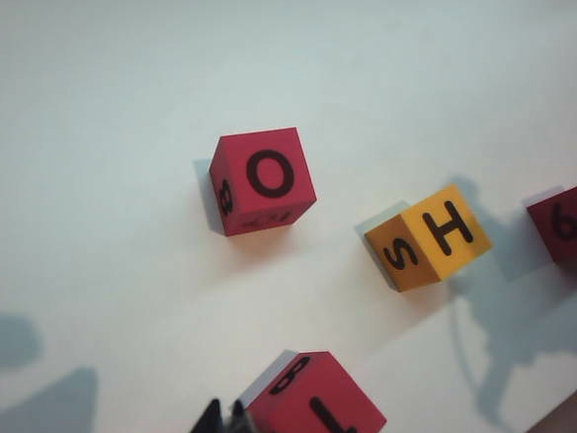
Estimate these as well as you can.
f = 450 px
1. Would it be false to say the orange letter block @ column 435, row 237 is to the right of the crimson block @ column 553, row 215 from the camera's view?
Yes.
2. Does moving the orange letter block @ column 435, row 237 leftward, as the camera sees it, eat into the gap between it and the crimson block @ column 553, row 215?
No.
